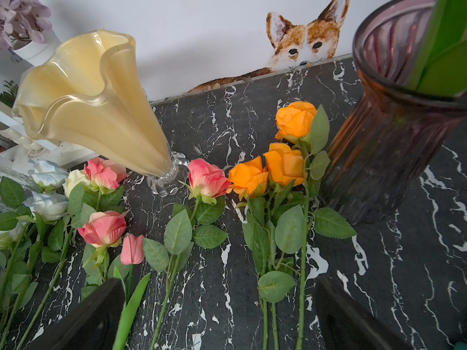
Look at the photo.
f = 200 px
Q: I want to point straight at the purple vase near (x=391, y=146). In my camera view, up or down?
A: up
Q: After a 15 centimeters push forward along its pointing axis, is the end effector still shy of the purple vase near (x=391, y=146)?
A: No
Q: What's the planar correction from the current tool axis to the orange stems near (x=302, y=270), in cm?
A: right: 10.3, down: 12.7
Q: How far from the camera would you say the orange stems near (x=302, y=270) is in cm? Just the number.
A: 25.2
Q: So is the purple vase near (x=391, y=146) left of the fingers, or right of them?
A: right
